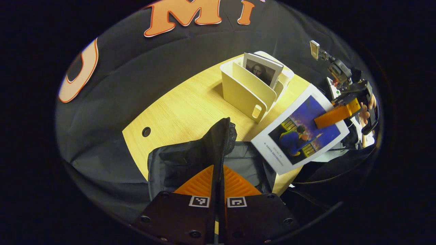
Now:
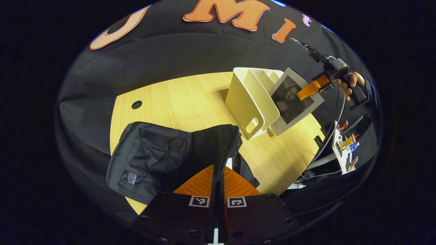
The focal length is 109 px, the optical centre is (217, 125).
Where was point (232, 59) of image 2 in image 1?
[211, 54]
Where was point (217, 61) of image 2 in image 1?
[197, 62]
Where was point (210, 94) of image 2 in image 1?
[207, 95]
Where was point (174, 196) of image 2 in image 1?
on the gripper
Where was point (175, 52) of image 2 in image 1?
[156, 69]
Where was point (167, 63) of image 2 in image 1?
[153, 82]
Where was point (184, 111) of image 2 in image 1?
[192, 120]
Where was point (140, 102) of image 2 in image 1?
[148, 128]
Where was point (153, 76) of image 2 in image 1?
[146, 98]
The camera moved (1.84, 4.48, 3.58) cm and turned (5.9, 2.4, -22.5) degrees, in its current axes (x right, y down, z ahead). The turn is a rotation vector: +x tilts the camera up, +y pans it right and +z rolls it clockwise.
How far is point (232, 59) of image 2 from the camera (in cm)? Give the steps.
Same point in image 1: (211, 54)
Lens distortion: too large to triangulate
Depth ≈ 55.6 cm
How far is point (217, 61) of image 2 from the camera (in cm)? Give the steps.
Same point in image 1: (197, 62)
Lens distortion: too large to triangulate
Depth ≈ 53.9 cm
